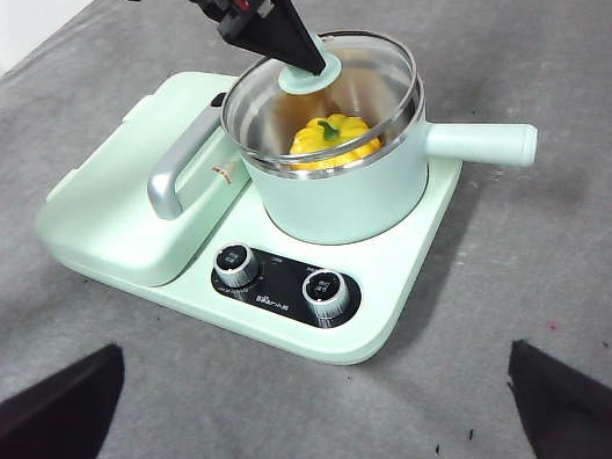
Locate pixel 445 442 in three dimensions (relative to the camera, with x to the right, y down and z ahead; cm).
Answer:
(10.0, 15.2, 37.2)

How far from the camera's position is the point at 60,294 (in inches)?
21.77

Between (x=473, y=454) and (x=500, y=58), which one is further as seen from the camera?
(x=500, y=58)

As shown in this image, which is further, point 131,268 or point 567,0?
point 567,0

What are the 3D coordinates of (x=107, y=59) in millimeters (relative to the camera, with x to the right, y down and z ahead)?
(-325, -278, 869)

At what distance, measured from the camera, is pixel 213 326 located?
483 mm

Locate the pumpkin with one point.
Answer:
(332, 137)

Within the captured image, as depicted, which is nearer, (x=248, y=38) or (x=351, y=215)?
(x=248, y=38)

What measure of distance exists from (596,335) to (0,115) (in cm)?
86.0

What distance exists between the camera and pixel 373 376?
415 mm

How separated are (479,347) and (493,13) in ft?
1.62

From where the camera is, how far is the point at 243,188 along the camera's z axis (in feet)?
1.67

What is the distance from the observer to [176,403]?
441 mm

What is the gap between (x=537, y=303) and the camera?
42.4 cm

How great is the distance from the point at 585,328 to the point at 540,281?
5.2 centimetres

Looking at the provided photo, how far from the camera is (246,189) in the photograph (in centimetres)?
50.9

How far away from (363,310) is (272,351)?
102 mm

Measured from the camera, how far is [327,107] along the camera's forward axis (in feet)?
1.50
